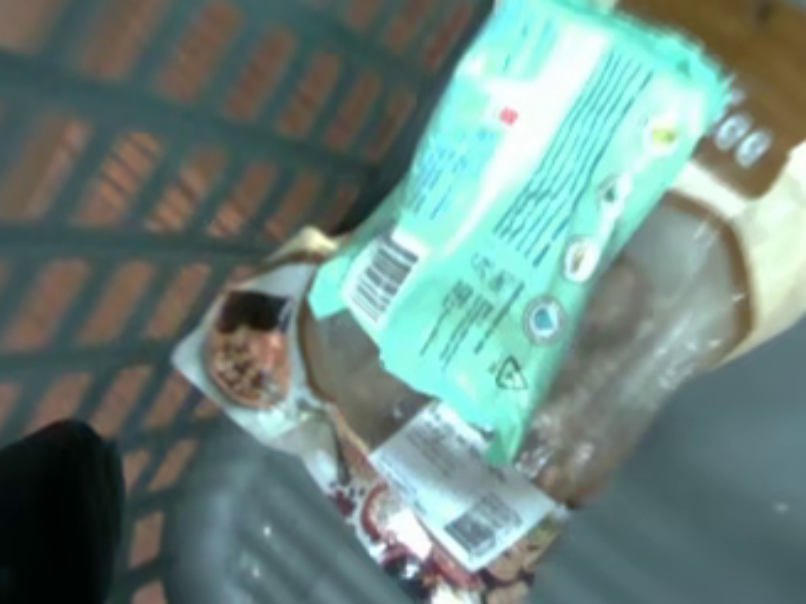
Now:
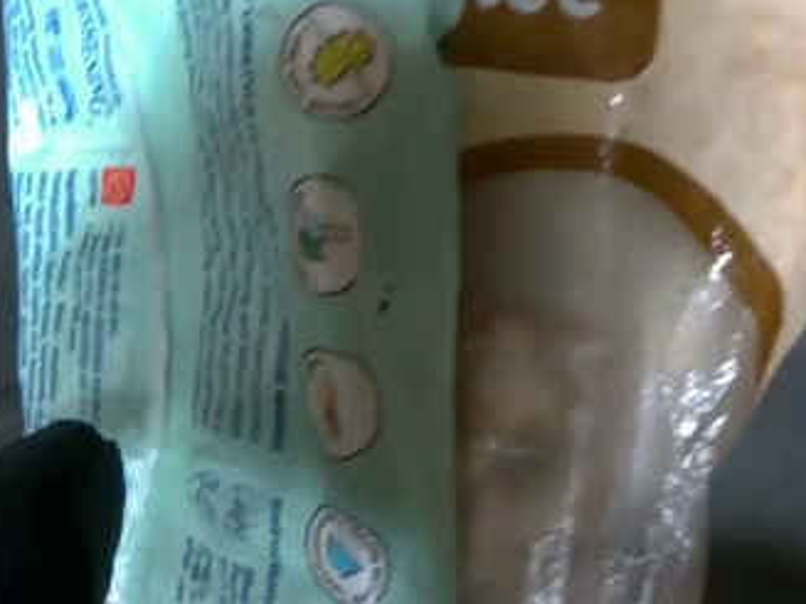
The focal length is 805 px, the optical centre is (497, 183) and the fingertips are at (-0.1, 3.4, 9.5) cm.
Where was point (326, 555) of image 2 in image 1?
[534, 316]
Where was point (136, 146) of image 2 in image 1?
[527, 105]
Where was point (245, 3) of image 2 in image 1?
[634, 92]
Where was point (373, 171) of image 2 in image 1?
[646, 183]
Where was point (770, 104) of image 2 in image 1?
[796, 244]
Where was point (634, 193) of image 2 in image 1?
[721, 246]
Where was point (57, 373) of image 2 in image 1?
[438, 178]
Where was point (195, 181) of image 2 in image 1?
[552, 138]
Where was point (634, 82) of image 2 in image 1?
[747, 203]
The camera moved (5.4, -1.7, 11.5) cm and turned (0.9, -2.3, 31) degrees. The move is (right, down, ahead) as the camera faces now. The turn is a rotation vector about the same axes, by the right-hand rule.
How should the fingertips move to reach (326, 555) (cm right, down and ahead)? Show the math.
Same point in image 1: (534, 316)
Lens distortion: small
Corrected for the turn = (534, 316) rotated by (-0.9, 2.3, -31) degrees = (632, 282)
Shift in x = 632 - 326 = 306 px
Pixels from centre = 632 - 497 = 135 px
Depth = (focal length * move right - pixels from centre * move ahead) / shift = (805 * 5.4 - 135 * 11.5) / 306 = (4347 - 1552.5) / 306 = 2794.5 / 306 = 9.1 cm
Right of the camera = (x - centre x) * depth / focal length = (326 - 497) * 9.1 / 805 = -1.9 cm
Down from the camera = (y - centre y) * depth / focal length = (555 - 183) * 9.1 / 805 = 4.2 cm
From the fingertips = (right, down, depth) - fingertips = (-1.9, 4.2, 9.1) - (-0.1, 3.4, 9.5) = (-1.8, 0.8, -0.4) cm
Between the fingers? yes
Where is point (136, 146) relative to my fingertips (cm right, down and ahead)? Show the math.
Same point in image 1: (527, 105)
Lens distortion: small
Corrected for the turn = (527, 105) rotated by (-0.9, 2.3, -31) degrees = (517, 104)
Shift in x = 517 - 136 = 381 px
Pixels from centre = 517 - 497 = 20 px
Depth = (focal length * move right - pixels from centre * move ahead) / shift = (805 * 5.4 - 20 * 11.5) / 381 = (4347 - 230) / 381 = 4117 / 381 = 10.8 cm
Right of the camera = (x - centre x) * depth / focal length = (136 - 497) * 10.8 / 805 = -4.8 cm
Down from the camera = (y - centre y) * depth / focal length = (146 - 183) * 10.8 / 805 = -0.5 cm
From the fingertips = (right, down, depth) - fingertips = (-4.8, -0.5, 10.8) - (-0.1, 3.4, 9.5) = (-4.7, -3.9, 1.3) cm
Between the fingers? no
